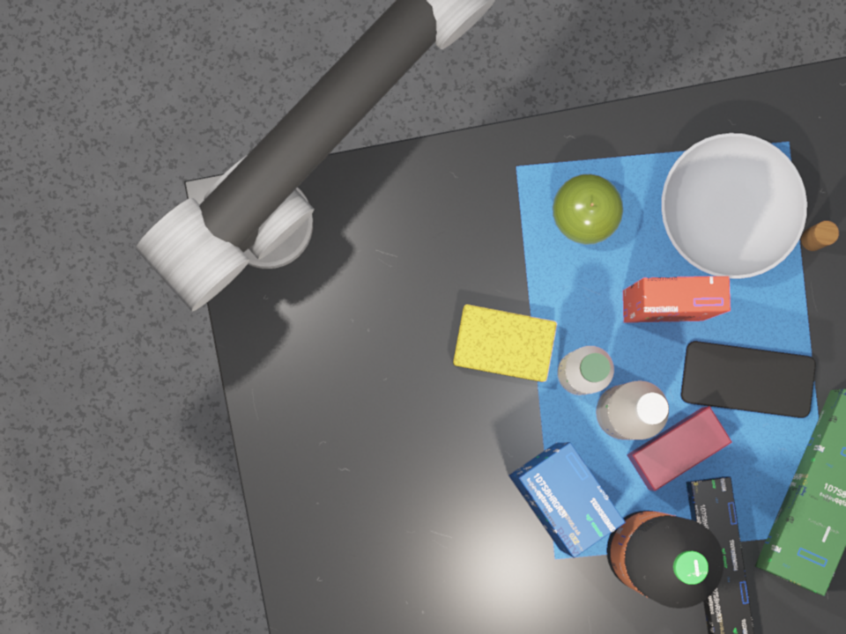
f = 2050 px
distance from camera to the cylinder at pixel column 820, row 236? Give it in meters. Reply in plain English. It's about 2.19 m away.
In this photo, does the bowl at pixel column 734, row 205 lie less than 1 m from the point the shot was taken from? no
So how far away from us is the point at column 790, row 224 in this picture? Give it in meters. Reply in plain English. 2.23 m from the camera.
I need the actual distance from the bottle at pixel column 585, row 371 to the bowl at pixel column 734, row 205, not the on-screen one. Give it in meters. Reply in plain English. Approximately 0.30 m.
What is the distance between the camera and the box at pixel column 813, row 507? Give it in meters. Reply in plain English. Approximately 2.17 m.
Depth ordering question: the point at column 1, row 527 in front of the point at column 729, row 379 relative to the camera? no
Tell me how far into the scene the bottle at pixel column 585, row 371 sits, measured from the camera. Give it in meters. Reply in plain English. Around 2.08 m.
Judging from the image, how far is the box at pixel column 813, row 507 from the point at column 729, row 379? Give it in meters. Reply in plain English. Around 0.17 m.
